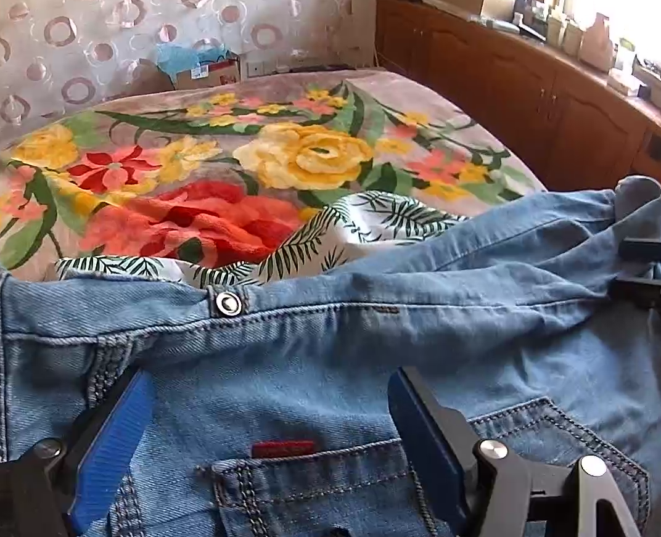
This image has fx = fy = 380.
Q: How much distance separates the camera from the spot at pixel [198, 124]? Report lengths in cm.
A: approximately 86.0 cm
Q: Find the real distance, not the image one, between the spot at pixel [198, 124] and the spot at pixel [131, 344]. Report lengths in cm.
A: approximately 86.4 cm
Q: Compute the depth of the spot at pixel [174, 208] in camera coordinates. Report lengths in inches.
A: approximately 25.0 in
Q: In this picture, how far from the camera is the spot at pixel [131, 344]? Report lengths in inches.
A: approximately 5.1 in
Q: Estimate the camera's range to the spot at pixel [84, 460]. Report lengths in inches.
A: approximately 2.4 in
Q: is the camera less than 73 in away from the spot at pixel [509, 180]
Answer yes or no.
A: yes
